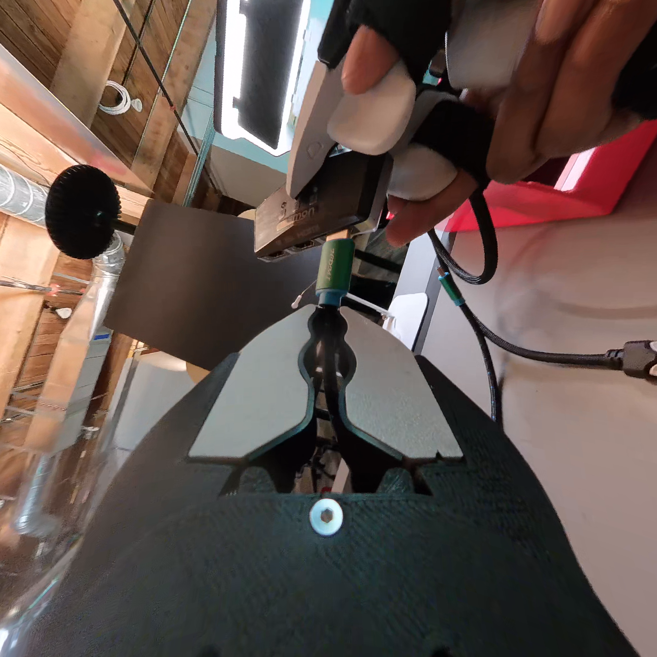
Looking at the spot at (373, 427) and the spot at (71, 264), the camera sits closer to the spot at (373, 427).
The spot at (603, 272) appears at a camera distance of 7.9 in.
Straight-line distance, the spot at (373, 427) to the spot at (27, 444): 162.3 in.
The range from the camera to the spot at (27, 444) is 106.6 in.
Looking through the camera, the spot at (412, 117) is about 5.5 in away.
